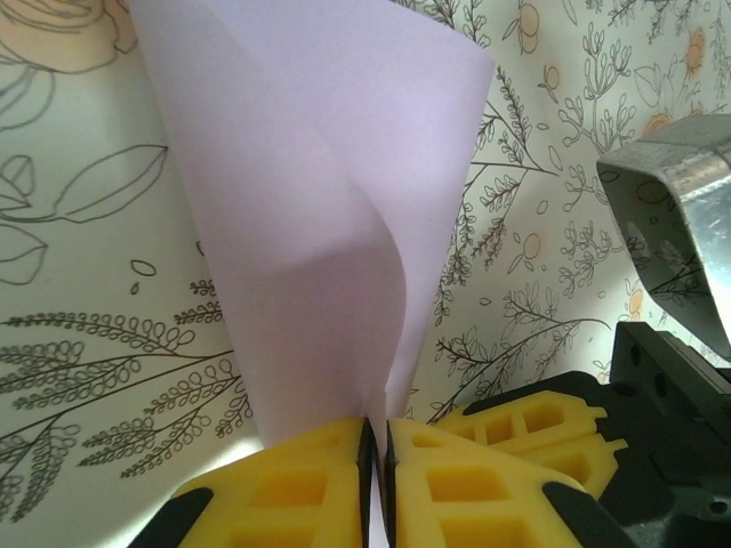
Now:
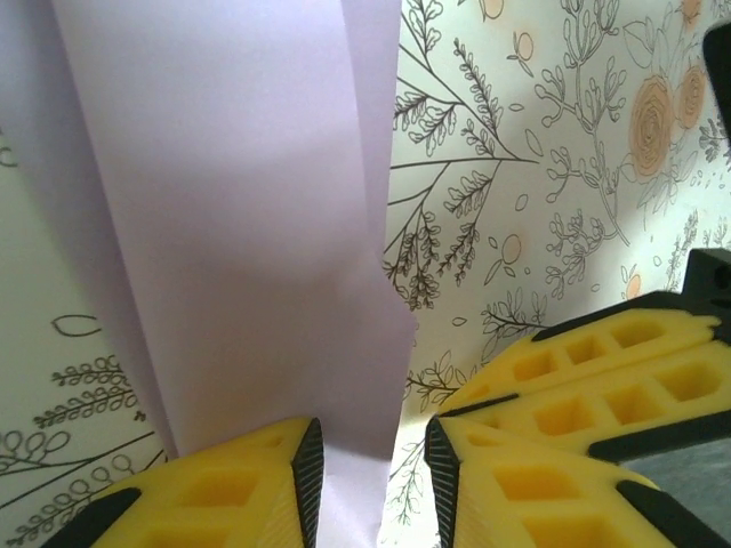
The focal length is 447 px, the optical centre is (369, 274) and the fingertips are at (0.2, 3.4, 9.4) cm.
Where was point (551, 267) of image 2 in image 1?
[564, 268]
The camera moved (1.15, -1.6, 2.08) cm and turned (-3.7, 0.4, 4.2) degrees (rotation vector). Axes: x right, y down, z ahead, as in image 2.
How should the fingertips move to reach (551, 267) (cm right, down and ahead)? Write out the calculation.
Same point in image 1: (564, 268)
Lens distortion: small
Without the rotation = (564, 268) rotated by (3.7, -0.4, -4.2) degrees = (559, 225)
Shift in y = 225 - 267 = -42 px
Pixels from centre = 225 - 274 = -49 px
Depth = (focal length * move down - pixels from centre * move ahead) / shift = (447 * (-1.6) - (-49) * 2.08) / (-42) = (-715.2 - (-101.92)) / (-42) = -613.28 / (-42) = 14.6 cm
Right of the camera = (x - centre x) * depth / focal length = (551 - 369) * 14.6 / 447 = 5.9 cm
Down from the camera = (y - centre y) * depth / focal length = (267 - 274) * 14.6 / 447 = -0.2 cm
Offset = (right, down, depth) - fingertips = (5.9, -0.2, 14.6) - (0.2, 3.4, 9.4) = (5.7, -3.6, 5.2) cm
Between the fingers? no
